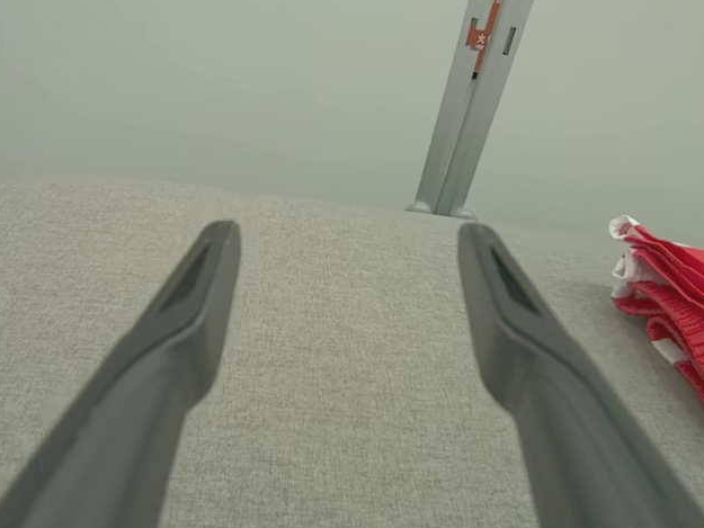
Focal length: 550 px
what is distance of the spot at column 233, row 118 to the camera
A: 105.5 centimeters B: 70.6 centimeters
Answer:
B
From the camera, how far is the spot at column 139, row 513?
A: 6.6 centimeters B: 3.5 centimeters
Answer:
A
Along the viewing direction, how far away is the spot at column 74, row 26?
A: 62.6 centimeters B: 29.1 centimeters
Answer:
A
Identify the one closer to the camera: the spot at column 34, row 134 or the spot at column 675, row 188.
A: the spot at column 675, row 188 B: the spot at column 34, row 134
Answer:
B
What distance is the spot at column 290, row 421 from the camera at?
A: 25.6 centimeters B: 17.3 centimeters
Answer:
A
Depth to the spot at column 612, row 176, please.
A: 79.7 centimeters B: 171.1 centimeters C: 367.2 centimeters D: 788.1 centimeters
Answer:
A
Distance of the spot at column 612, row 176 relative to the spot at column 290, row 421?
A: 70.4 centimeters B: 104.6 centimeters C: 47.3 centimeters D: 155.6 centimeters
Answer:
A
